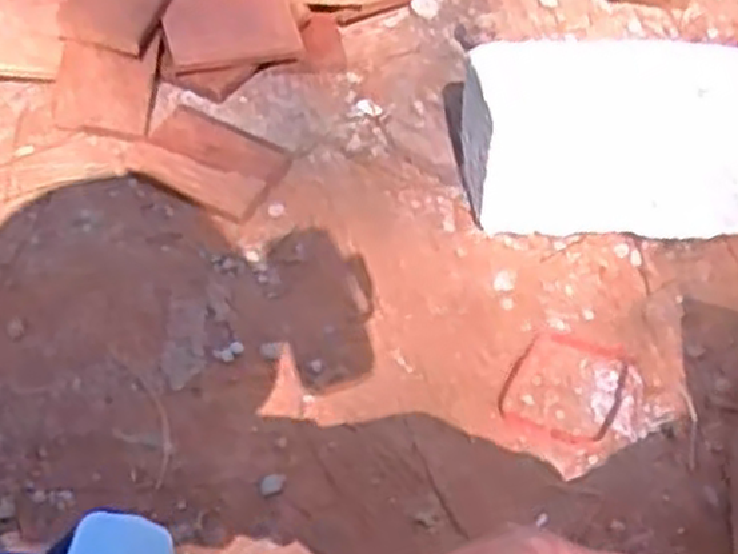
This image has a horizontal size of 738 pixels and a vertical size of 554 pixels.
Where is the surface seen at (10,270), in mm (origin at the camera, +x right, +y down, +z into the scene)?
(-223, -4, 666)

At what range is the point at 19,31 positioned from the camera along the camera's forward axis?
796 mm

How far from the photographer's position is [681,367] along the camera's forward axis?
2.128ft

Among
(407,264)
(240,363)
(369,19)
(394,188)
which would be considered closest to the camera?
(240,363)

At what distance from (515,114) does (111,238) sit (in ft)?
0.898

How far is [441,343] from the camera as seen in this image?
2.126 feet

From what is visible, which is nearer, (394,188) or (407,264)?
(407,264)

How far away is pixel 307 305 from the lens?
0.661 meters

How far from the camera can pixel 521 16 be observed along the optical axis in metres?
0.954

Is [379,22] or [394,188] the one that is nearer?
[394,188]

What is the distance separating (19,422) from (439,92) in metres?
0.428

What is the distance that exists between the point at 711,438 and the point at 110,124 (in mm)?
465

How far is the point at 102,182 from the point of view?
28.73 inches

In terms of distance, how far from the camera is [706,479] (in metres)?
0.578

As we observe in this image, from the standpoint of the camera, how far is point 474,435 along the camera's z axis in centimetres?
60.5

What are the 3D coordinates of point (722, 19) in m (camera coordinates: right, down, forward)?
(0.331, -0.241, 0.983)

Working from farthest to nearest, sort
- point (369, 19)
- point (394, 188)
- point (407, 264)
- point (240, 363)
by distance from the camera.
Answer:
point (369, 19)
point (394, 188)
point (407, 264)
point (240, 363)

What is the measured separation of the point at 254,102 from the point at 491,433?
0.331m

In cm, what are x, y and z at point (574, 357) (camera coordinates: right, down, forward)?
(12.7, 5.0, 64.8)

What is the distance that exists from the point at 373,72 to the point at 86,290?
32.4cm

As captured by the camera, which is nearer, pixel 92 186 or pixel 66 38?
pixel 92 186

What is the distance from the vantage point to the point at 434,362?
2.099 feet

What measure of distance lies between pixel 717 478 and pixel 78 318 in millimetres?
388
